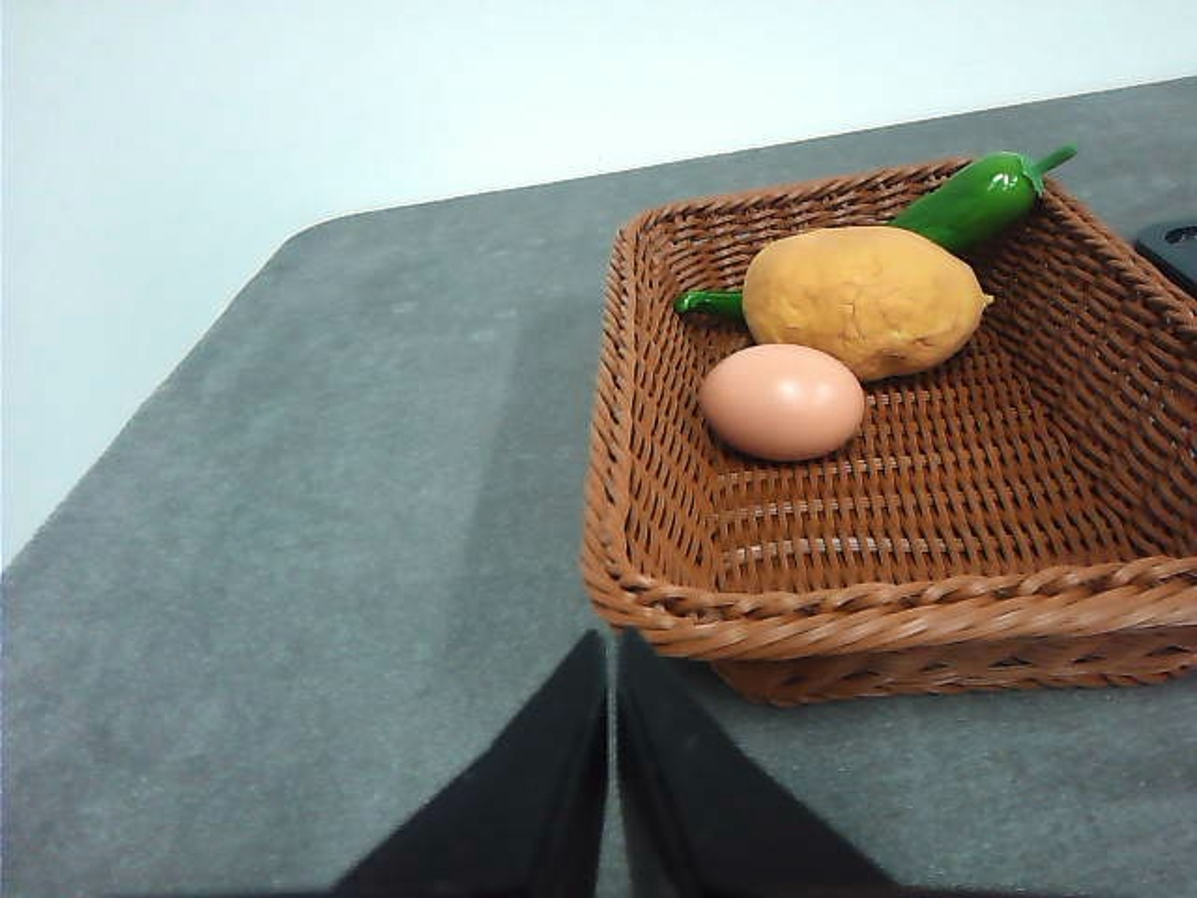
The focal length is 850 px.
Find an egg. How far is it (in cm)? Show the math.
Position in the image: (788, 403)
Endpoints: (700, 403), (865, 403)
Apparent size = 865 − 700 = 165 px
Physical size ≈ 5.9 cm
Depth = focal length × physical size / apparent size = 850 × 5.9 / 165 = 30.4 cm
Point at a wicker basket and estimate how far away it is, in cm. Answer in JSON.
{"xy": [999, 537], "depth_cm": 27.6}
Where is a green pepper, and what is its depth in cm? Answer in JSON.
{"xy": [995, 188], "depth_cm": 35.8}
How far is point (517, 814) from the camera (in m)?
0.076
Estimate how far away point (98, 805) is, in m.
0.257
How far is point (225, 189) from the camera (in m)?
0.705
